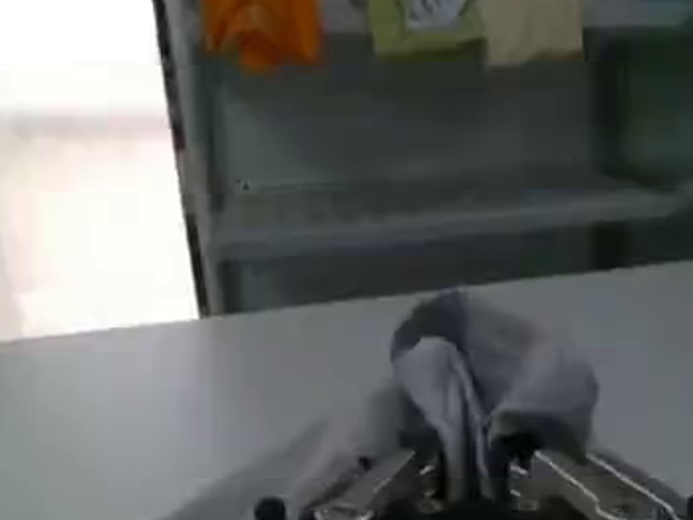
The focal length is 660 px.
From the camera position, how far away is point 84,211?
1698 mm

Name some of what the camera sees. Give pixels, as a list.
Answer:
- grey fabric (475, 374)

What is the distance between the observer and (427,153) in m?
1.532

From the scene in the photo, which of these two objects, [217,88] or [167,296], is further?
[167,296]

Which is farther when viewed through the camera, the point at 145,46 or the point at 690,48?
the point at 145,46

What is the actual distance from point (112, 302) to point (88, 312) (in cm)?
6.6

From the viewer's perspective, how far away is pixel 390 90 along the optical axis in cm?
148.1

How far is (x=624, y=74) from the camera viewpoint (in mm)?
1444

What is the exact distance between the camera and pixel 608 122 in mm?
1512

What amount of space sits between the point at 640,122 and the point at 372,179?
0.637 metres

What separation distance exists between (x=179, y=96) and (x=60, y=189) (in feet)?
2.681

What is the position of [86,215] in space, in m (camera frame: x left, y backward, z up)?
(0.631, -1.701, 0.109)

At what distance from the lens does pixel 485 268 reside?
1596 mm

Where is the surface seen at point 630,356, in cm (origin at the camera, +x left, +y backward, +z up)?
(-21.5, -47.2, -7.3)

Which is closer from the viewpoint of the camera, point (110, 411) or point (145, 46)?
point (110, 411)

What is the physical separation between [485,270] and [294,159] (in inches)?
20.87

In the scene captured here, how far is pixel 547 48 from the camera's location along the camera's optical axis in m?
1.126

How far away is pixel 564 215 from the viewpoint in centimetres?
120.7
